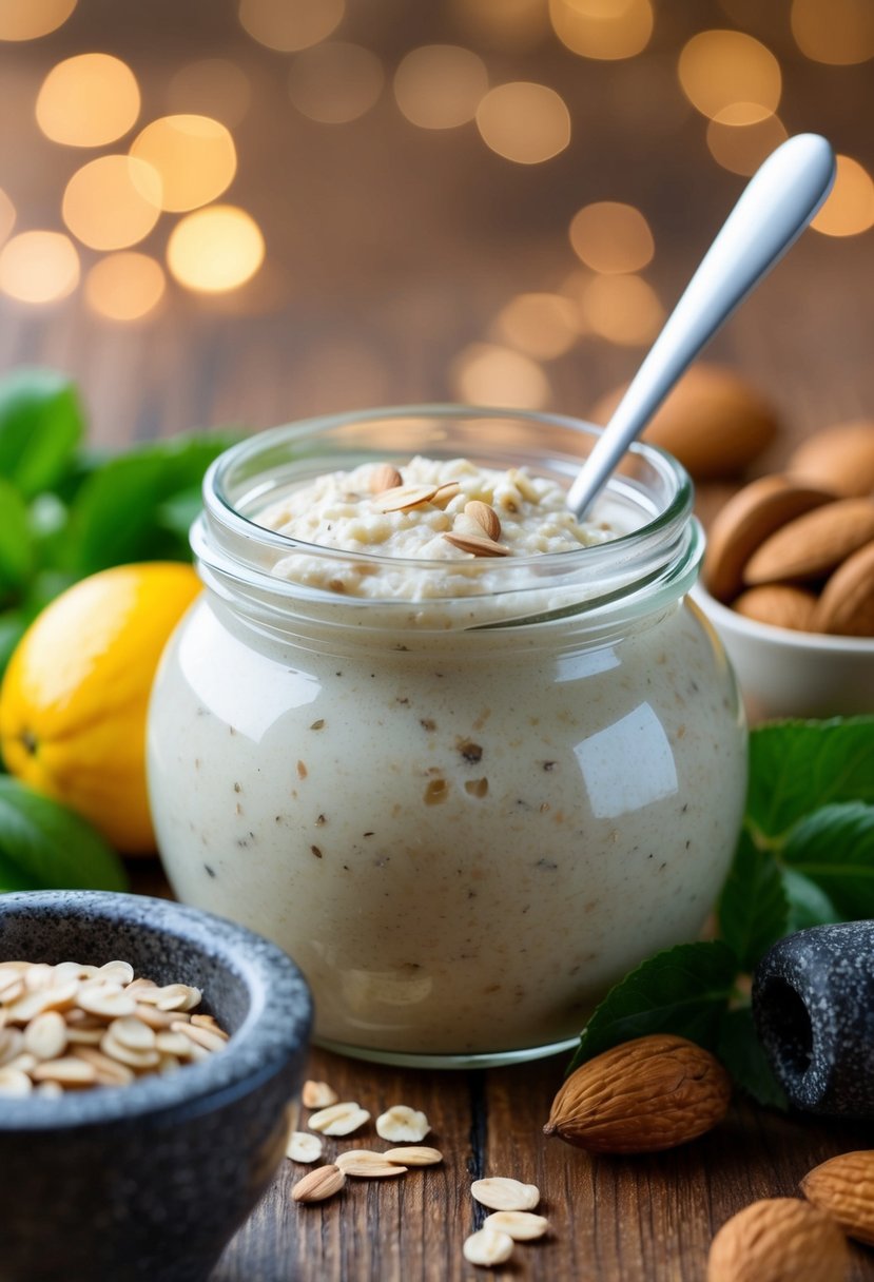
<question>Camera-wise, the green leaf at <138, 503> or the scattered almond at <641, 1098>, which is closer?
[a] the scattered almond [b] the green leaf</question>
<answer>[a]</answer>
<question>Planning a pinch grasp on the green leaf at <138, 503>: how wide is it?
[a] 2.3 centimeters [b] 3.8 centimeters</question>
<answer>[a]</answer>
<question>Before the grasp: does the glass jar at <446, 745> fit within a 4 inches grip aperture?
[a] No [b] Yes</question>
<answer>[b]</answer>
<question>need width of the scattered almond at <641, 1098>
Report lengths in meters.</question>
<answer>0.016 meters</answer>
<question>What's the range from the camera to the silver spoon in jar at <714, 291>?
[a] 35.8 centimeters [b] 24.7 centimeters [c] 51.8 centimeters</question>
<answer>[a]</answer>
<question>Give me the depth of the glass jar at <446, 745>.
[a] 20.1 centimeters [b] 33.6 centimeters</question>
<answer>[b]</answer>
